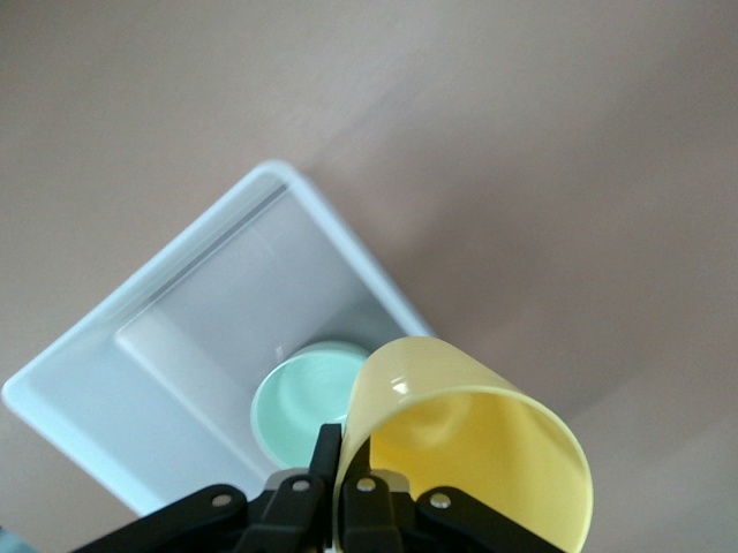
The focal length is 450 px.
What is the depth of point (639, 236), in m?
0.369
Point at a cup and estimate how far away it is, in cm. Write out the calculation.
Position in the image: (303, 394)
Edge pixels: (263, 449), (351, 344)
Size in the image = √((351 − 263)² + (449 − 344)²) = 137 px
True size ≈ 11.9 cm
Distance from the camera = focal length × true size / size in the image = 450 × 11.9 / 137 = 39.1 cm
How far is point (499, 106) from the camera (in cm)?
34.0
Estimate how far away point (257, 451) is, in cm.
42.0
